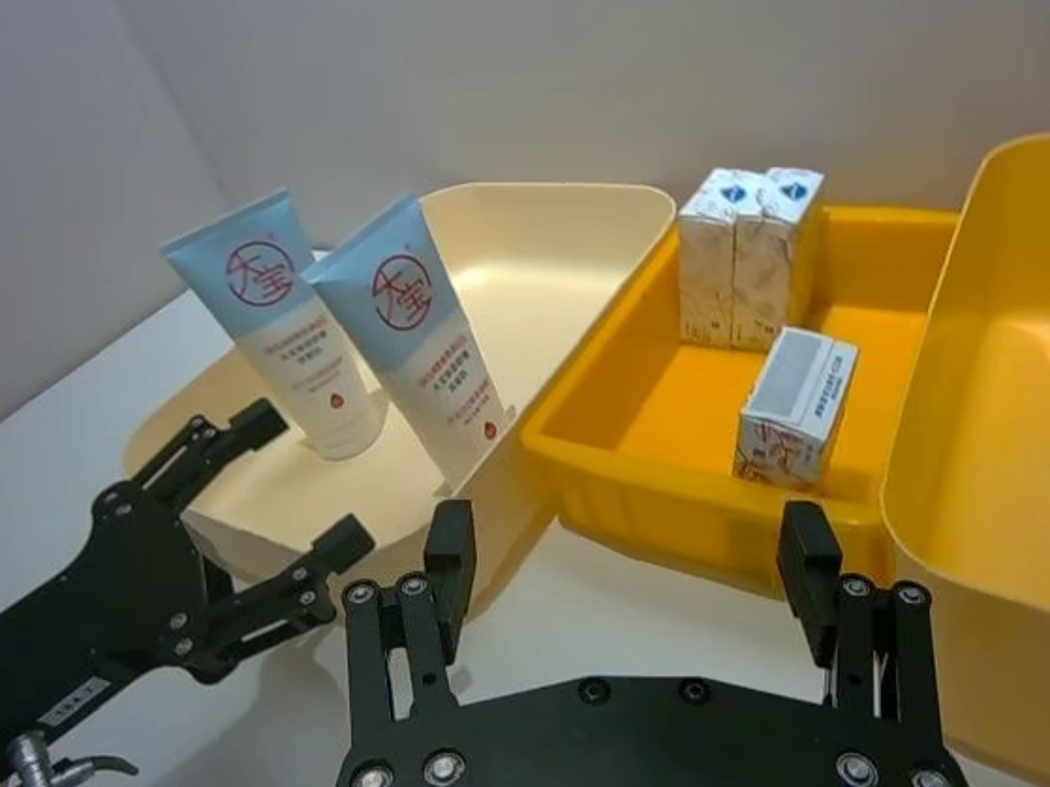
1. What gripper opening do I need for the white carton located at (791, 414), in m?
0.035
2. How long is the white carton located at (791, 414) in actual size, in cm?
6.8
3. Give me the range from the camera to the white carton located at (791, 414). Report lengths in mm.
291
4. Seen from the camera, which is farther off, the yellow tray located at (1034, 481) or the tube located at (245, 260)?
tube
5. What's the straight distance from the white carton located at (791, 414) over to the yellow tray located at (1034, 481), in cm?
16.4
